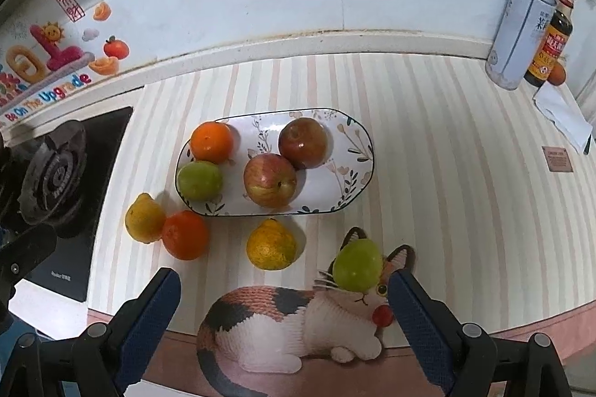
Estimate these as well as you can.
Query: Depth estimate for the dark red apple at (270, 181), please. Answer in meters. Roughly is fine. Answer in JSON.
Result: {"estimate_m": 0.32}
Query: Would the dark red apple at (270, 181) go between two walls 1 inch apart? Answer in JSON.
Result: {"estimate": false}
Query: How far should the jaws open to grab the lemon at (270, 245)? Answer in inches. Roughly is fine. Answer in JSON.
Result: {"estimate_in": 2}
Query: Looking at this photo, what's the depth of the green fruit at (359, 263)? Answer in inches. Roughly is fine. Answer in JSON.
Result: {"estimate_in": 11}
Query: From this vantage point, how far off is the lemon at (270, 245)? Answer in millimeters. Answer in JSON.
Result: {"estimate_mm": 300}
